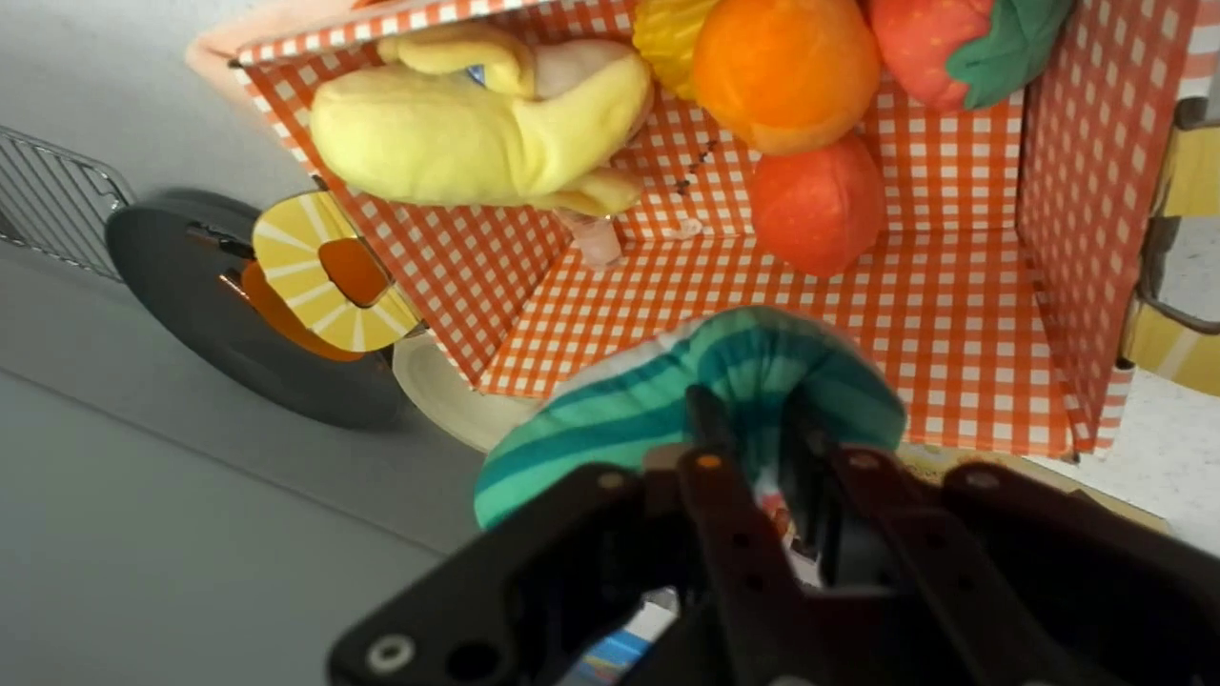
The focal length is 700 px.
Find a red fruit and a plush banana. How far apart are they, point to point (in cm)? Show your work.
Red fruit: pixel (818, 206), depth ≈ 25.5 cm
Plush banana: pixel (448, 138), depth ≈ 23.4 cm
Gap in the image plane ≈ 13.1 cm
Depth gap = 25.5 − 23.4 = 2.1 cm
Distance = √(gap in the image plane² + depth gap²) = √(13.1² + 2.1²) = 13.3 cm
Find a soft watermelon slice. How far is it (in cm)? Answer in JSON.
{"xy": [591, 429], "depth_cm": 17.1}
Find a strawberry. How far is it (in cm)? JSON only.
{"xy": [940, 42], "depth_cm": 19.1}
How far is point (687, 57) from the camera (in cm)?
23.3
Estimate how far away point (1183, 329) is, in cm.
17.3
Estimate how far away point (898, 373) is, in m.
0.26
